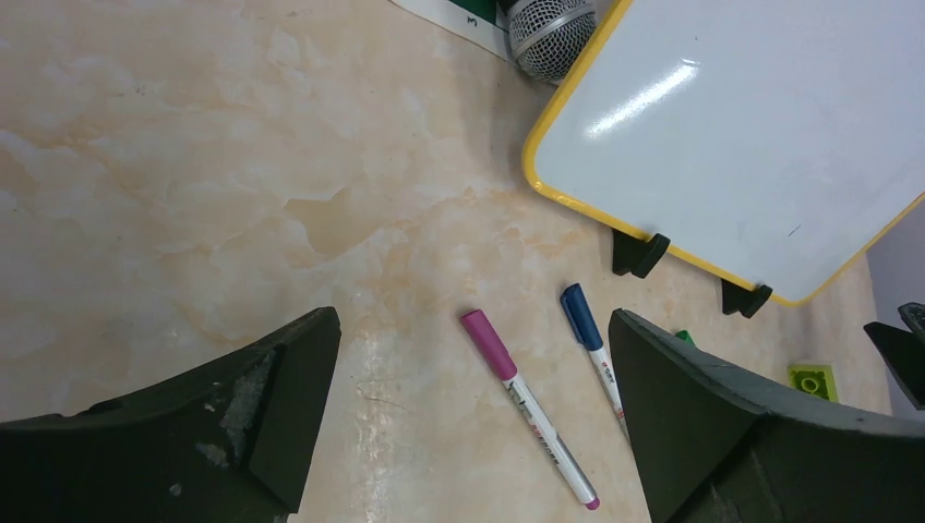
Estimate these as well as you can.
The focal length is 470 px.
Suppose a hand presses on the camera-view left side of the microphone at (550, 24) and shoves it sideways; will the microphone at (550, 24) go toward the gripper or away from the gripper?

away from the gripper

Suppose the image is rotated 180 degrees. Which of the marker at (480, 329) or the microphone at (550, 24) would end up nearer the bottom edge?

the microphone

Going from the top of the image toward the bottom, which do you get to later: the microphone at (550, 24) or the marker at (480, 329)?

the marker

